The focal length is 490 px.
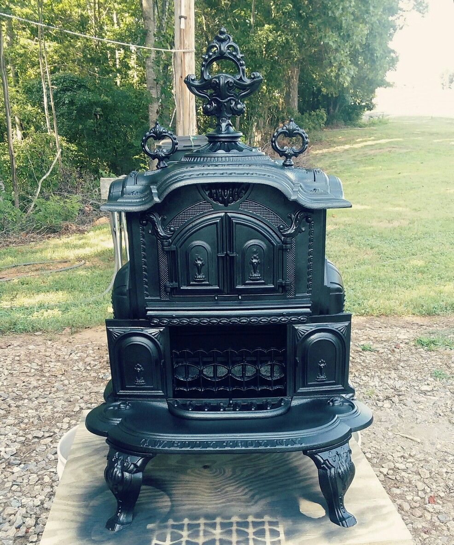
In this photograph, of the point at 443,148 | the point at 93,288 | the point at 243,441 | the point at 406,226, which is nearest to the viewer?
the point at 243,441

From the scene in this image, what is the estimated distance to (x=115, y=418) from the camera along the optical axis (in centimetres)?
196

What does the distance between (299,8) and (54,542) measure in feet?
44.4

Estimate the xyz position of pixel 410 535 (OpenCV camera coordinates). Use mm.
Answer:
(656, 944, 1760)

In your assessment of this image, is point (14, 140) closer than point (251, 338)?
No

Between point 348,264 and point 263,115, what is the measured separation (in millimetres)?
10195

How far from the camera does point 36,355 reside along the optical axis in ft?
12.3

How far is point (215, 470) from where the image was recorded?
2156 mm

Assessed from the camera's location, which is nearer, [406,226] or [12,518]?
[12,518]

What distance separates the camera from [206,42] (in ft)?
44.1

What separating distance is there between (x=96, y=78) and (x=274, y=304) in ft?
37.9

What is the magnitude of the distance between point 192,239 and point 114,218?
2.57 m

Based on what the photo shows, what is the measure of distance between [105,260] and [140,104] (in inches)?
267

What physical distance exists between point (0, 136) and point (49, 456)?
10353mm

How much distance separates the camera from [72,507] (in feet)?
6.29

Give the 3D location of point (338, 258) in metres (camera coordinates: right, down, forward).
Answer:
(1.38, -0.17, 6.06)

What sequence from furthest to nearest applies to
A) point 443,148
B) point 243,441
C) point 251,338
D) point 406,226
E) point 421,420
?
point 443,148, point 406,226, point 421,420, point 251,338, point 243,441

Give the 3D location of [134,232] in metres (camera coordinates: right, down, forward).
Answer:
(-0.35, -0.15, 1.87)

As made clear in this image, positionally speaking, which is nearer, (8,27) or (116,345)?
(116,345)

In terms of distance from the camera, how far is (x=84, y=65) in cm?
1198

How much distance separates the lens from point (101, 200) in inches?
353

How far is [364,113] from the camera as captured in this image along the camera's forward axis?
22.1 m

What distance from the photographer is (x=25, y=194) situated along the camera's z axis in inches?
324
